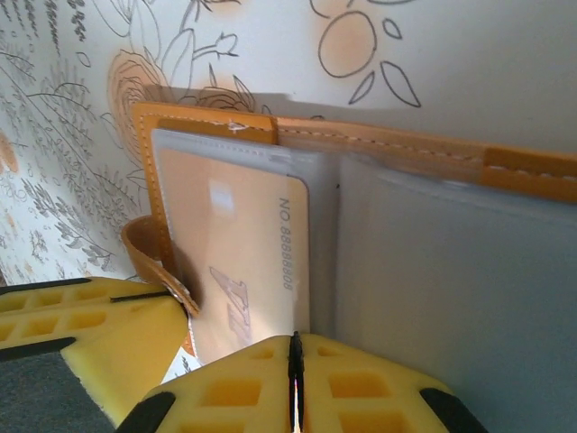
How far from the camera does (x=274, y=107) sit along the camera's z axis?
8.3 centimetres

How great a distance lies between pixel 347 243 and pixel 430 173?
0.073 feet

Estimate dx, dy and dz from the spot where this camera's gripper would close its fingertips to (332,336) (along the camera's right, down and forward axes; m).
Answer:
(0.009, -0.005, -0.005)

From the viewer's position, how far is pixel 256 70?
0.272ft

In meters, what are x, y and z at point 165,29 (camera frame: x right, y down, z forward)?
(-0.035, -0.052, 0.097)

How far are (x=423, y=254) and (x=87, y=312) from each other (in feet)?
0.340

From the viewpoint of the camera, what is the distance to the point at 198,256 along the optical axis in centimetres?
11.1

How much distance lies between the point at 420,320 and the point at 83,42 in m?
0.142

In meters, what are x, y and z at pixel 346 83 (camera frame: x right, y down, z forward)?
(0.011, -0.027, 0.070)

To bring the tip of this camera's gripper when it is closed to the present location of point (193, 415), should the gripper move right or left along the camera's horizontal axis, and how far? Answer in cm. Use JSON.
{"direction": "left", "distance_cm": 1.8}

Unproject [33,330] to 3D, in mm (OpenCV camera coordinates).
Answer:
(-77, 34, 103)

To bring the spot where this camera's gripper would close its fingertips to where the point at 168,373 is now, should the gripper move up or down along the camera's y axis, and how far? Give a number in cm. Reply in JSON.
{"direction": "down", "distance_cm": 4.8}

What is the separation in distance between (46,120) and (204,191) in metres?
0.128

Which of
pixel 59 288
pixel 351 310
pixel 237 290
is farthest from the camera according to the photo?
pixel 59 288

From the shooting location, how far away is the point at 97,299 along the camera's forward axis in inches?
4.72

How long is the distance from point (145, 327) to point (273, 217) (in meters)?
0.063

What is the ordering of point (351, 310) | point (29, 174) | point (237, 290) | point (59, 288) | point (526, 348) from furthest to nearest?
point (29, 174) > point (59, 288) > point (237, 290) > point (351, 310) > point (526, 348)

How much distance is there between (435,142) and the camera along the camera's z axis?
0.061 meters

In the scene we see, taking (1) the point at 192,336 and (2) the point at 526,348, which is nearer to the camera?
(2) the point at 526,348

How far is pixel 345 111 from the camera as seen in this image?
73 millimetres

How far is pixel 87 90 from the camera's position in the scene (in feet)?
0.444

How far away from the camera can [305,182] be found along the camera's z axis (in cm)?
7.2

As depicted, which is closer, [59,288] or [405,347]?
[405,347]

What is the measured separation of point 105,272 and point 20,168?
0.322ft

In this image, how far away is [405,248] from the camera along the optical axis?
0.065 metres

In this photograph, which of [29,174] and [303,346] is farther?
[29,174]

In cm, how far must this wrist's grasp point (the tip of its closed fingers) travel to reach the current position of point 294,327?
0.7
